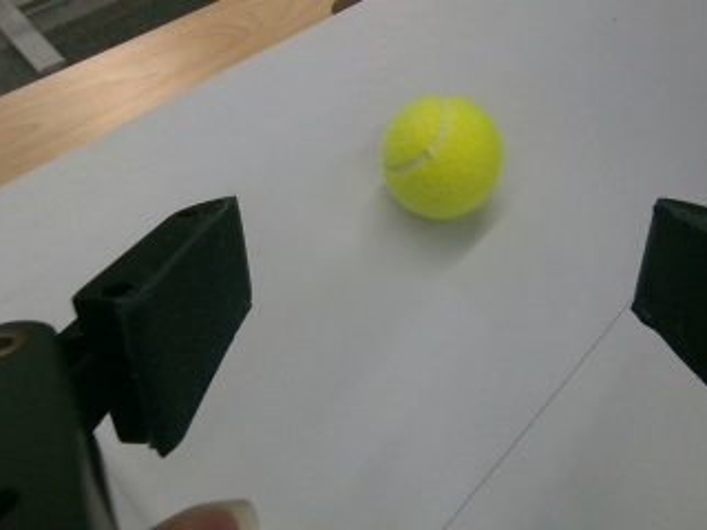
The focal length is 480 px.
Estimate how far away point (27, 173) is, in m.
0.279
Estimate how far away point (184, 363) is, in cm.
7.7
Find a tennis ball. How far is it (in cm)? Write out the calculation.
Position in the image: (442, 155)
Edge pixels: (442, 98), (442, 217)
Span in pixels = 217 − 98 = 119 px
Actual span ≈ 6.1 cm
Depth = focal length × actual span ÷ span in pixels = 480 × 6.1 ÷ 119 = 24.6 cm
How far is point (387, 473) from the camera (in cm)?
21.1
